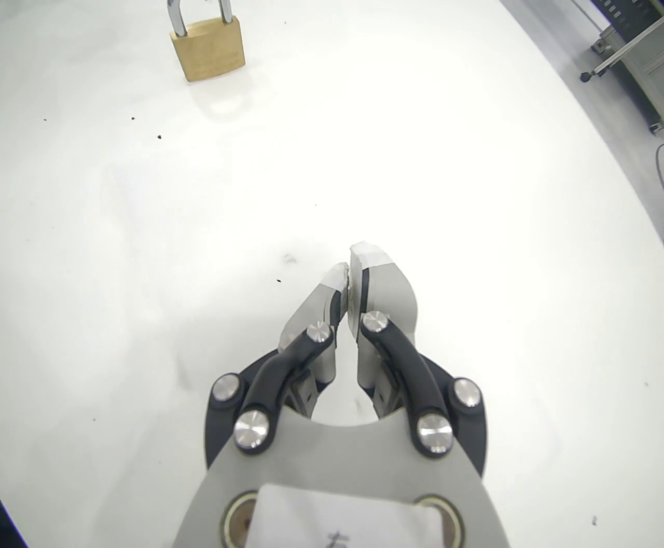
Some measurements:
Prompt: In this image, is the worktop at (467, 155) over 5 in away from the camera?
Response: yes

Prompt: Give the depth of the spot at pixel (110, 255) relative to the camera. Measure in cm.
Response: 13.2 cm

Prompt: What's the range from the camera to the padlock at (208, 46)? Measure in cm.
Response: 15.3 cm

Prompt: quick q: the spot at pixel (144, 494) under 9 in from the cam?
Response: yes

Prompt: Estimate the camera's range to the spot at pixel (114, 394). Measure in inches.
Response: 4.6 in

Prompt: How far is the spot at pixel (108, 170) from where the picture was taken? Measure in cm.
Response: 14.2 cm

